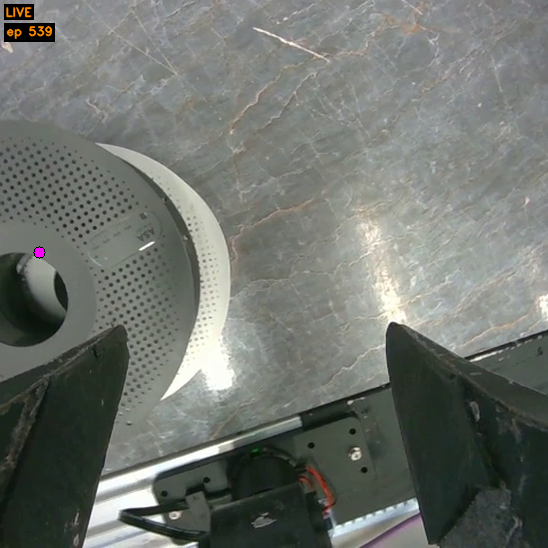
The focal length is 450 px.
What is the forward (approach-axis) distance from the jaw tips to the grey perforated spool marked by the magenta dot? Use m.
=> ~0.092 meters
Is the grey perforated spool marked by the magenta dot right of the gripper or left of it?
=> Left
